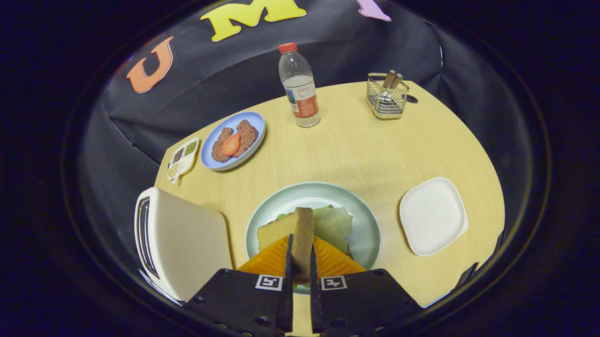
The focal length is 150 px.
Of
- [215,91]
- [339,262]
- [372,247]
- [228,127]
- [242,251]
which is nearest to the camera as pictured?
[339,262]

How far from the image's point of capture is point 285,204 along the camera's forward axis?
24.3cm

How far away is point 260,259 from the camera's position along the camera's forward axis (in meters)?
0.087

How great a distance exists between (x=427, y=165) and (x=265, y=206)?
32.4 cm

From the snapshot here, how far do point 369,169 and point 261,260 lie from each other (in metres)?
0.243

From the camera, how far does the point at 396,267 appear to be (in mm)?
148

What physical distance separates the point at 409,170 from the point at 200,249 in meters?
0.382

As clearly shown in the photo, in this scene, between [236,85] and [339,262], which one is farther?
[236,85]

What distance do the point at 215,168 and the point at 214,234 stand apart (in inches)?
7.00

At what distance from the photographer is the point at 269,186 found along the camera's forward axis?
283mm

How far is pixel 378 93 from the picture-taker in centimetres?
26.4

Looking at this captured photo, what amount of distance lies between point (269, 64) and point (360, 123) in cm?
43.0

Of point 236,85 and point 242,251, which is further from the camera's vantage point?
point 236,85

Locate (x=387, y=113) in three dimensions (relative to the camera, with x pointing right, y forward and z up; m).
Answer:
(0.200, 0.296, 0.160)

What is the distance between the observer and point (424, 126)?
285mm

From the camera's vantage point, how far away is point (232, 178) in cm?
31.5

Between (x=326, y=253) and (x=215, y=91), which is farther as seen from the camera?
(x=215, y=91)

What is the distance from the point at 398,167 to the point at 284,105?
0.375 metres

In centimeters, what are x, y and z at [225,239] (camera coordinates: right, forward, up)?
(-13.6, 20.7, -13.6)

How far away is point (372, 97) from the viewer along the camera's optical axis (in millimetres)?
309

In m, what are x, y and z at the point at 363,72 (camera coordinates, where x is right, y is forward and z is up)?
(0.264, 0.496, 0.509)

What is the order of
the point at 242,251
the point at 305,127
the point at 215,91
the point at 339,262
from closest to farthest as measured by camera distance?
the point at 339,262, the point at 242,251, the point at 305,127, the point at 215,91

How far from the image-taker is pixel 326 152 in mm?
302
